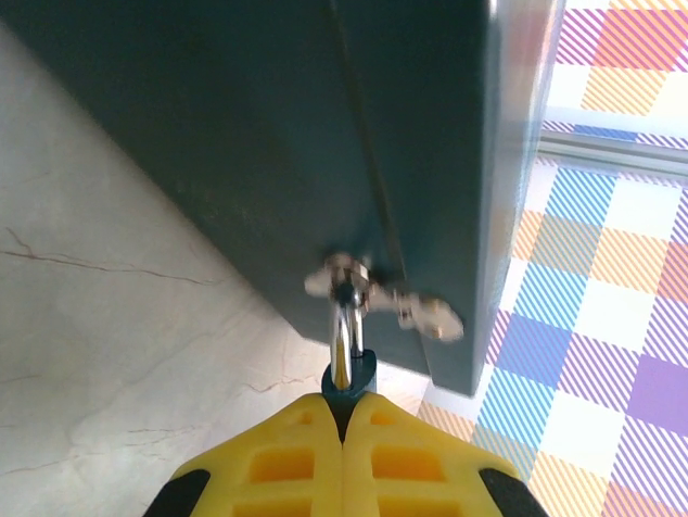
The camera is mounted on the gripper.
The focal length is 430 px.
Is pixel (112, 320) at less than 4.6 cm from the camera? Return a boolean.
False

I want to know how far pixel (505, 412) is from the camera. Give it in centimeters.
62.0

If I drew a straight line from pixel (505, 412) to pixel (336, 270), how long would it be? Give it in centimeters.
61.9

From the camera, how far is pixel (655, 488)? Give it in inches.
21.2

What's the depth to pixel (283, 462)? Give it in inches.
2.8

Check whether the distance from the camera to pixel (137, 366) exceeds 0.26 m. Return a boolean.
False

